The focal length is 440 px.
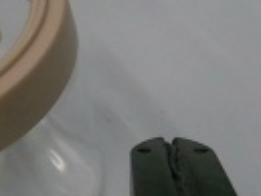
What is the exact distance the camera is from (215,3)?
0.250 meters

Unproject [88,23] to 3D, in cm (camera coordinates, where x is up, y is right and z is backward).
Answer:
(4.1, -2.3, -24.8)

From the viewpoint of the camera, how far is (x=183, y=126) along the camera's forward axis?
0.200 m

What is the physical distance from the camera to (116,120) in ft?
0.672

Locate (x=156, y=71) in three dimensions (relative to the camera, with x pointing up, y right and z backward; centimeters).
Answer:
(1.3, 1.3, -22.1)

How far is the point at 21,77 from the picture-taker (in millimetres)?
106

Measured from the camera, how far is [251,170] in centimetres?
18.3

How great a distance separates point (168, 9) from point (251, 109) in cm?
8.0

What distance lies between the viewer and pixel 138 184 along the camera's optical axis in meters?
0.086

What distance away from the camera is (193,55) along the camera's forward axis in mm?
227

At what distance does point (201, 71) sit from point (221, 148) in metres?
0.045

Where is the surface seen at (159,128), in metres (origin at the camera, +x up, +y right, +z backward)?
(-0.014, 0.013, -0.200)

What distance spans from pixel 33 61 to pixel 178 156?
42 mm

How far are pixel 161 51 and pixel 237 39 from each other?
4.0 cm

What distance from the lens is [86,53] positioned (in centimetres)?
23.3

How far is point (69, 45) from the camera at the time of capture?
122mm

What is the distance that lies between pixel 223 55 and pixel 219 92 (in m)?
0.024
